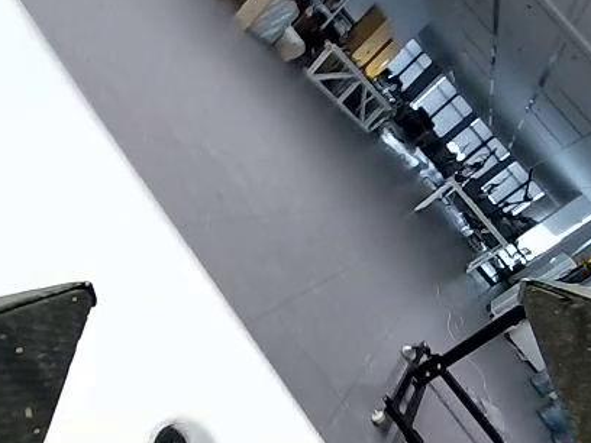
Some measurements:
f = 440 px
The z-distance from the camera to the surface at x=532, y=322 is 9 cm.
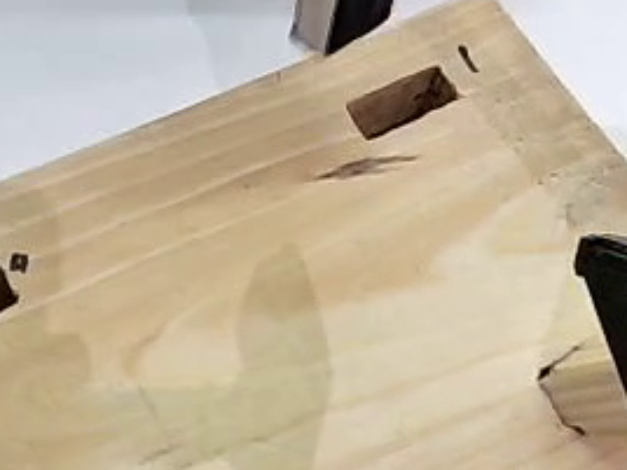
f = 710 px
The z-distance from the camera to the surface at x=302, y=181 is 19 cm.
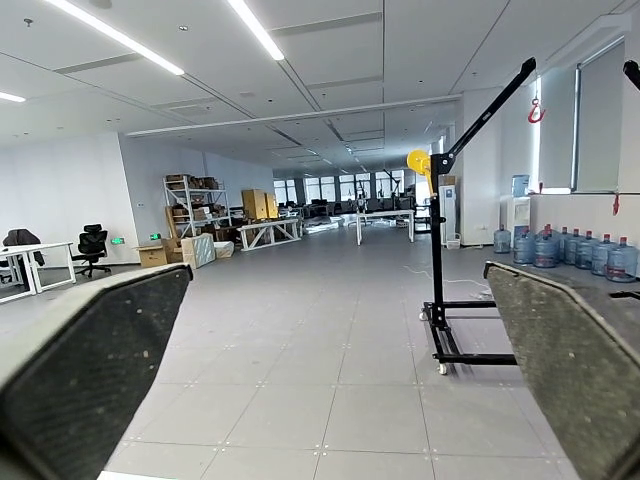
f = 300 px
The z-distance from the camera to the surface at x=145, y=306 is 8 cm.
